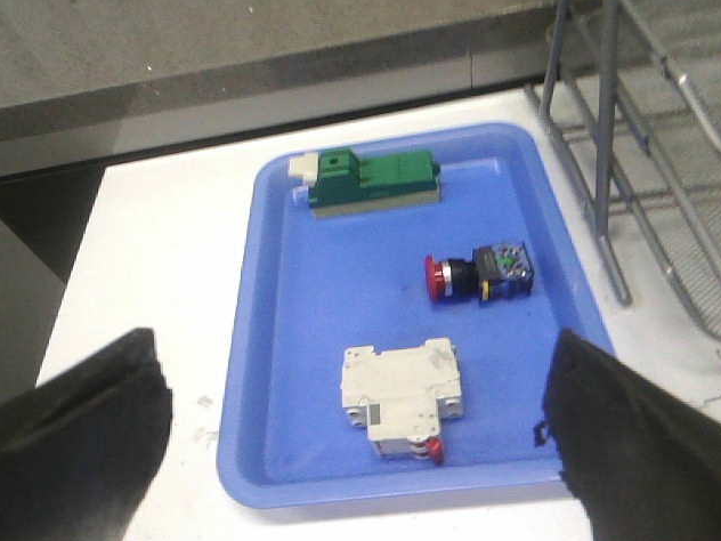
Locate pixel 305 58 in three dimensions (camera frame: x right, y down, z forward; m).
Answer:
(-0.054, -0.208, 0.543)

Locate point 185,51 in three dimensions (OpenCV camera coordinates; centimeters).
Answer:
(-18.1, -22.6, 57.4)

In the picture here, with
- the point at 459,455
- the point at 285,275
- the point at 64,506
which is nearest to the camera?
the point at 64,506

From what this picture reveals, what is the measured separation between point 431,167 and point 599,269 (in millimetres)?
162

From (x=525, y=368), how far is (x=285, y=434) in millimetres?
172

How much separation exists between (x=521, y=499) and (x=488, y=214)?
231 millimetres

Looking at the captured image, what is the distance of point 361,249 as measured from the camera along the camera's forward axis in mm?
484

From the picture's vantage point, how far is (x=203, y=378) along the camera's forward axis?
0.439 meters

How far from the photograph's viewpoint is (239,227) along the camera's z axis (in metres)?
0.533

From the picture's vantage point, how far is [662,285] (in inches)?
16.30

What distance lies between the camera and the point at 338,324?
0.441 m

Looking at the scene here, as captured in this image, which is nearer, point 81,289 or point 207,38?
point 81,289

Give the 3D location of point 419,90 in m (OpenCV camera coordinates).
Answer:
(0.062, -0.191, 0.588)

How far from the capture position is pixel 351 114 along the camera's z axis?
608 millimetres

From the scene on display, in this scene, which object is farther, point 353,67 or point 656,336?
point 353,67

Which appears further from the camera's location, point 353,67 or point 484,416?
point 353,67

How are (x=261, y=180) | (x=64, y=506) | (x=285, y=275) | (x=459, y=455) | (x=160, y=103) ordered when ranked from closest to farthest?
(x=64, y=506) → (x=459, y=455) → (x=285, y=275) → (x=261, y=180) → (x=160, y=103)

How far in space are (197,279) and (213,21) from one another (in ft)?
0.981

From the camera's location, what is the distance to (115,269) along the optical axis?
530 mm

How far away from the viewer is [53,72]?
59.5 cm

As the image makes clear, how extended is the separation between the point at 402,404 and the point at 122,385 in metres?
0.284

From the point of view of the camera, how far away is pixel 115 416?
0.272 ft

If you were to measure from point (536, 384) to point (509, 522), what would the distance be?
0.089 meters
